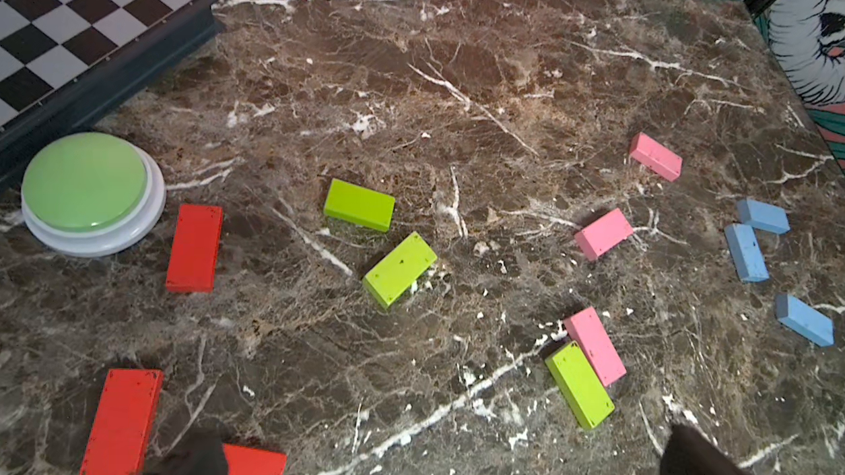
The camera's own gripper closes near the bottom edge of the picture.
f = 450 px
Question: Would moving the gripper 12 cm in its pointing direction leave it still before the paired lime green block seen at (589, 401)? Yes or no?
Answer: Yes

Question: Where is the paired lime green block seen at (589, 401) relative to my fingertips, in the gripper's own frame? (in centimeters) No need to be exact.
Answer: Shift 13 cm to the right, 23 cm down and 20 cm forward.

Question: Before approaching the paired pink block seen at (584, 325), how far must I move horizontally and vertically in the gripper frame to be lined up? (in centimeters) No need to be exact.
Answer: In the end effector's frame, pointing the fingers straight at the paired pink block seen at (584, 325) calls for a shift of 13 cm to the right and 20 cm down.

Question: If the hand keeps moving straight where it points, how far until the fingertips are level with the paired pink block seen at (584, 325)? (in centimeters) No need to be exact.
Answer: The paired pink block seen at (584, 325): 25 cm.

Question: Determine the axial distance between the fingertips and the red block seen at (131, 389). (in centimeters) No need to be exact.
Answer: That'd be 14 cm.

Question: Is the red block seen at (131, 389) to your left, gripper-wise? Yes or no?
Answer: Yes

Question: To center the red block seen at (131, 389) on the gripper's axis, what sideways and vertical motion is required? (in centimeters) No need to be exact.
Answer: The sideways and vertical offset from the gripper's axis to the red block seen at (131, 389) is 20 cm to the left and 15 cm down.

